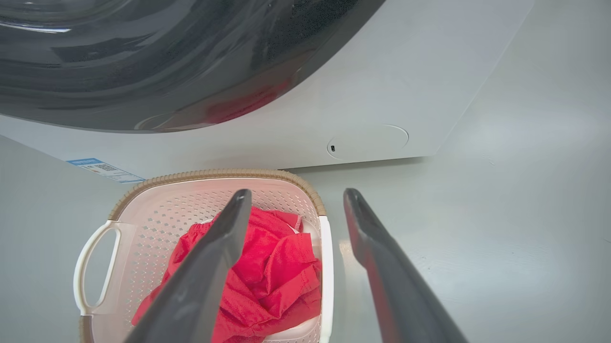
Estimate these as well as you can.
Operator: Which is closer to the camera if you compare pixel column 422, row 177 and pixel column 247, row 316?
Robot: Pixel column 247, row 316.
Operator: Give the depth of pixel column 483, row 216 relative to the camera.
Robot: Approximately 35.0 cm.
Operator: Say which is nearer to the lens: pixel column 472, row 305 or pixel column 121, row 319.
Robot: Pixel column 121, row 319.
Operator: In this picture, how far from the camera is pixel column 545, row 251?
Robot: Approximately 31.3 cm.
